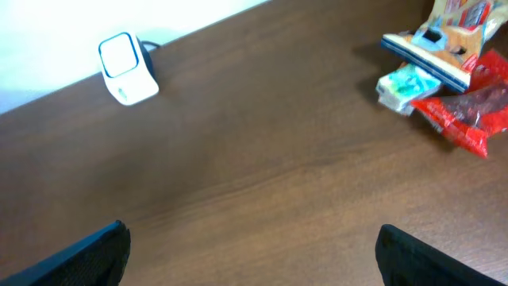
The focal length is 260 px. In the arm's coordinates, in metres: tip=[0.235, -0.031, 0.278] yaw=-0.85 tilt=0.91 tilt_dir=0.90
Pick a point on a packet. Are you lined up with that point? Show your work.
Packet: pixel (468, 117)
Where the gripper would land, going straight down: (300, 261)
Error right in the picture ≈ 0.229 m
Error up in the picture ≈ 0.166 m
Picture right, in the arm's axes = (cos(yaw), sin(yaw)) = (cos(-0.85), sin(-0.85)) = (0.660, -0.751)
Picture up, in the arm's axes = (-sin(yaw), cos(yaw)) = (0.751, 0.660)
Move = error right · picture right + error up · picture up = 0.229 · (0.660, -0.751) + 0.166 · (0.751, 0.660) = (0.276, -0.062) m
Goal = tip + move = (0.235, -0.031) + (0.276, -0.062) = (0.511, -0.093) m
Distance to move = √(0.276² + (-0.062)²) = 0.283 m
Lined up (within 0.02 m)? 0.283 ≥ 0.02, so no
